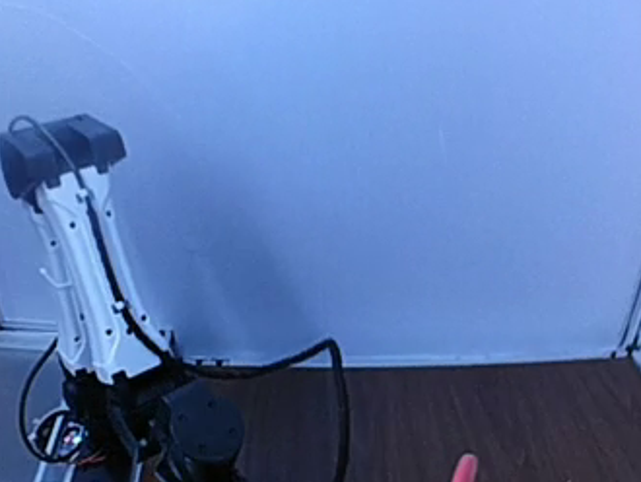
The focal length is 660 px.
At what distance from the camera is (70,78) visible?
2.497 ft

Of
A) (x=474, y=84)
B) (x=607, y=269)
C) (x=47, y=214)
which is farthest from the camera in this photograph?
(x=607, y=269)

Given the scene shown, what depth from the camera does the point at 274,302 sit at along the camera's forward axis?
931 millimetres

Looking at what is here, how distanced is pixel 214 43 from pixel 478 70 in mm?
320

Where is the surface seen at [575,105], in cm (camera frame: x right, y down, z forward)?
(32.6, -17.4, 79.0)

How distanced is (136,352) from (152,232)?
35.1cm

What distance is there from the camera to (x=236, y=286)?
917mm

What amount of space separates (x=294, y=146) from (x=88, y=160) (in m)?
0.327

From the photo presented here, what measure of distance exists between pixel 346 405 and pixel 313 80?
41.0 cm

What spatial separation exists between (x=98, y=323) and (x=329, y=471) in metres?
0.361

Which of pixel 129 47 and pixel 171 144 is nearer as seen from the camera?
pixel 129 47

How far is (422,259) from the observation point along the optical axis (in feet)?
2.954

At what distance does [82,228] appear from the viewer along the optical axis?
53.0cm

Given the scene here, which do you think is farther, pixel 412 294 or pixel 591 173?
pixel 412 294

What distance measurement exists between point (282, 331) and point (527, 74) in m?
0.494

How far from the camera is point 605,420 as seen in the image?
81.7cm

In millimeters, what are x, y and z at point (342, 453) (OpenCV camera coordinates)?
(21, 253, 761)

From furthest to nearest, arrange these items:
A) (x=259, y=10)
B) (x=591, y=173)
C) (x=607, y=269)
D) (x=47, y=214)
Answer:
(x=607, y=269)
(x=591, y=173)
(x=259, y=10)
(x=47, y=214)

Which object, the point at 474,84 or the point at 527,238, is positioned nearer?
the point at 474,84

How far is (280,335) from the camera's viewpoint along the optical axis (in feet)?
3.157

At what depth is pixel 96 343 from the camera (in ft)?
1.751

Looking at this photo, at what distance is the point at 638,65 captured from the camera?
0.760 metres

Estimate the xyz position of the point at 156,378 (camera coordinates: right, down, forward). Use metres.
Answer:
(-0.144, 0.117, 0.553)
